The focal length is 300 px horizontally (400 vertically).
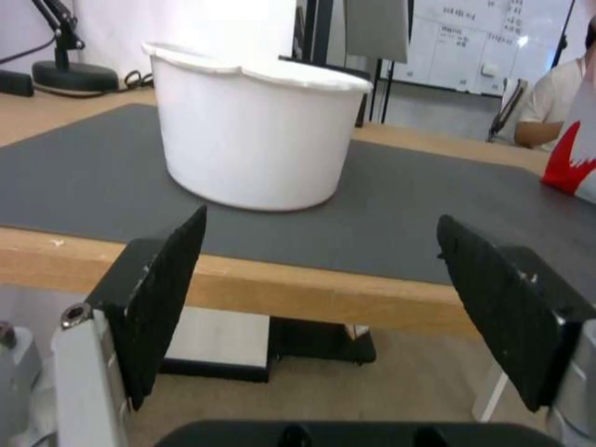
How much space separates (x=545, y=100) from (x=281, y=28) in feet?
6.121

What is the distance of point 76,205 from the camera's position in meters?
0.248

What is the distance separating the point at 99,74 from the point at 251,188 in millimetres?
545

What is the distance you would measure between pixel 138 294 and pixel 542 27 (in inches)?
149.94

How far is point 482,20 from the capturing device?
108.41 inches

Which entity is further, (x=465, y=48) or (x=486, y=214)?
(x=465, y=48)

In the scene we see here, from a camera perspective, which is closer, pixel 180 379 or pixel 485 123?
pixel 180 379

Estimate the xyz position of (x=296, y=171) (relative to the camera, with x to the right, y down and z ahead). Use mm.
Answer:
(-2, -36, 277)

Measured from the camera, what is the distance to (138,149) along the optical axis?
37.2 centimetres

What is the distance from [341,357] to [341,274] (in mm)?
1124

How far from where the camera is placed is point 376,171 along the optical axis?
0.447 m

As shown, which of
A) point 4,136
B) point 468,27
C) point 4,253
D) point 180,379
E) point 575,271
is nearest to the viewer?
point 4,253

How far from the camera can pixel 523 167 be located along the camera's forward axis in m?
0.639

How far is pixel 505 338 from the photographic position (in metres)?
0.090

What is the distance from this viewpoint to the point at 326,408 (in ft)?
3.657

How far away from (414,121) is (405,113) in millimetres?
115

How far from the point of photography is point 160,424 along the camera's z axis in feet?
3.237

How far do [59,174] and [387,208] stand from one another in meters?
0.336

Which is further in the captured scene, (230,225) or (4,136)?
(4,136)

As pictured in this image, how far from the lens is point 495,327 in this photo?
9.4 cm

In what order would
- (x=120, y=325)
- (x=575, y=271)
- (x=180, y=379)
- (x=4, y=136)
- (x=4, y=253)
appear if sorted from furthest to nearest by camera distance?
(x=180, y=379) > (x=4, y=136) > (x=575, y=271) > (x=4, y=253) > (x=120, y=325)

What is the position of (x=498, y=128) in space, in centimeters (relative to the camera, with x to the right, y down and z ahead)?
(140.9, -50.3, 211.6)

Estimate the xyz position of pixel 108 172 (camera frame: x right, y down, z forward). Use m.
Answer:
(-0.193, -0.039, 0.305)
